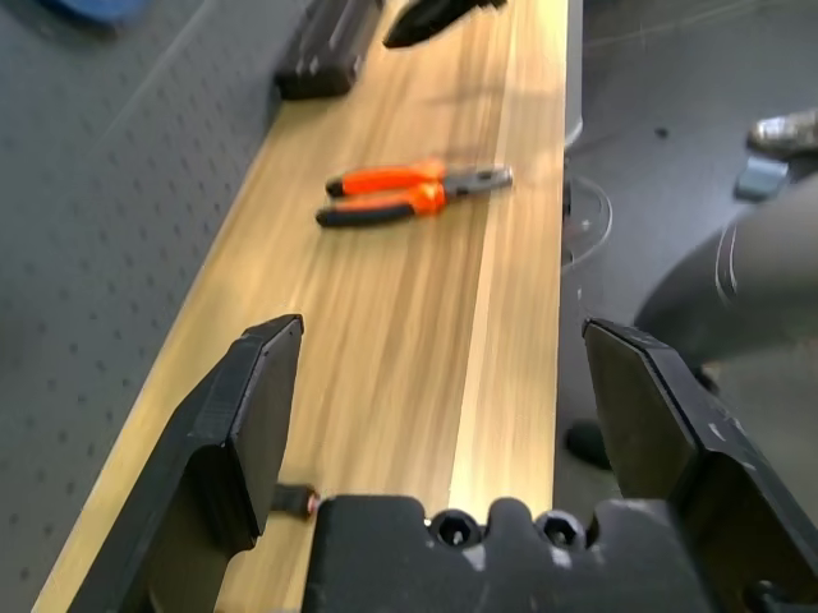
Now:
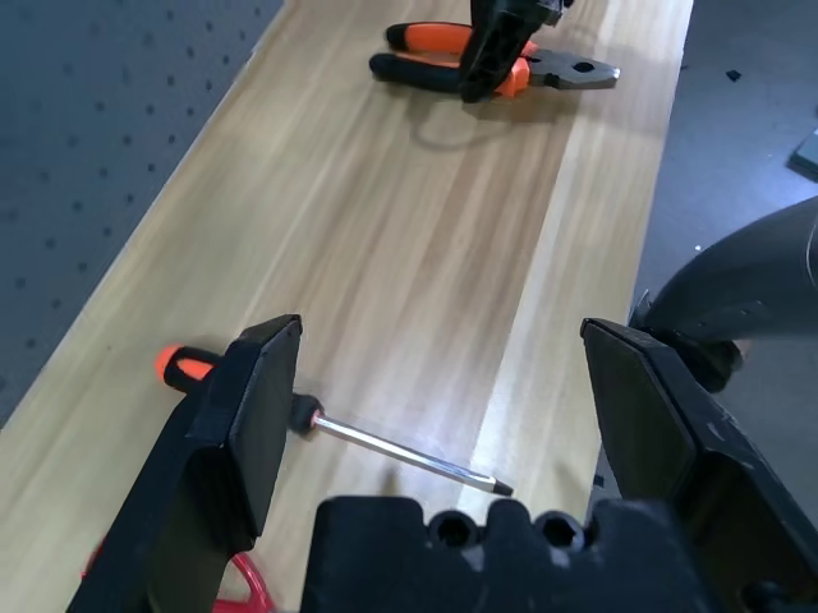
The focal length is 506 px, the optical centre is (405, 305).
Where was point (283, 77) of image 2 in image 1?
[253, 230]
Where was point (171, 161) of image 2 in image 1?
[171, 315]
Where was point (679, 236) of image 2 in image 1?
[652, 282]
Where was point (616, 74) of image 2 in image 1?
[510, 174]
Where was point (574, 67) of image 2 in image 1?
[478, 176]
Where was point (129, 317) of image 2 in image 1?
[150, 450]
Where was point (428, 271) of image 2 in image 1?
[389, 361]
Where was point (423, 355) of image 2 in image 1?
[395, 432]
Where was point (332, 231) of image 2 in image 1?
[308, 345]
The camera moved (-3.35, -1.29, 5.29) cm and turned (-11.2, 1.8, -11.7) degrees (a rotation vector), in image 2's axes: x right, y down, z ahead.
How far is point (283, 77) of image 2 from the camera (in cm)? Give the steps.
In image 1: (253, 230)
Lens distortion: small
Without the rotation = (253, 230) rotated by (11.2, -1.8, 11.7) degrees = (257, 90)
Disparity in x = 257 - 283 = -26 px
Pixels from centre = 257 - 405 = -148 px
Depth = (focal length × move right - pixels from centre × move ahead) / disparity = (506 × (-3.35) - (-148) × 5.29) / (-26) = (-1695.1 - (-782.92)) / (-26) = -912.18 / (-26) = 35.1 cm
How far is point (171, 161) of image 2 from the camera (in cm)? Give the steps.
In image 1: (171, 315)
Lens distortion: small
Without the rotation = (171, 315) rotated by (11.2, -1.8, 11.7) degrees = (159, 163)
Disparity in x = 159 - 171 = -12 px
Pixels from centre = 159 - 405 = -246 px
Depth = (focal length × move right - pixels from centre × move ahead) / disparity = (506 × (-3.35) - (-246) × 5.29) / (-12) = (-1695.1 - (-1301.34)) / (-12) = -393.76 / (-12) = 32.8 cm
